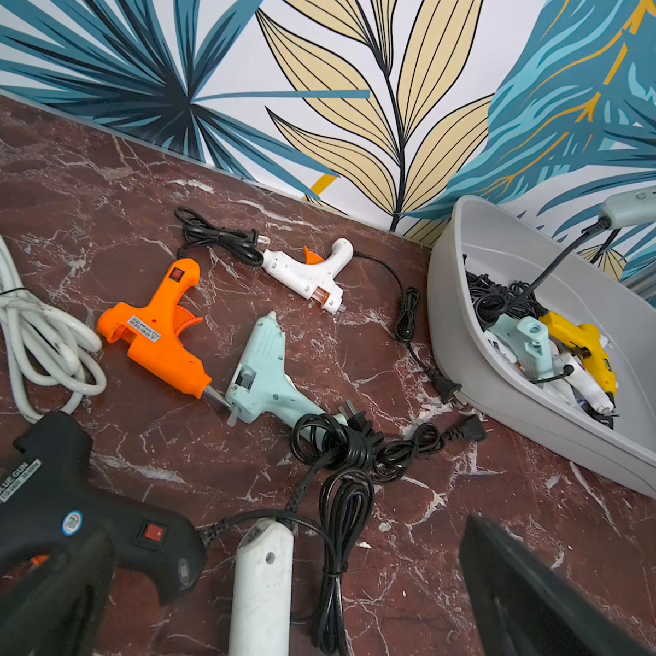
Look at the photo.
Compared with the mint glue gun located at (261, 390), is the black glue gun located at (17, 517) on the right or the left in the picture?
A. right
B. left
B. left
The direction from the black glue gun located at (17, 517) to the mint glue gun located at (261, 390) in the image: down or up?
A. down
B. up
B. up
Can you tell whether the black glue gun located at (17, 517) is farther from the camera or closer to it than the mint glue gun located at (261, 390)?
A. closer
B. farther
A. closer
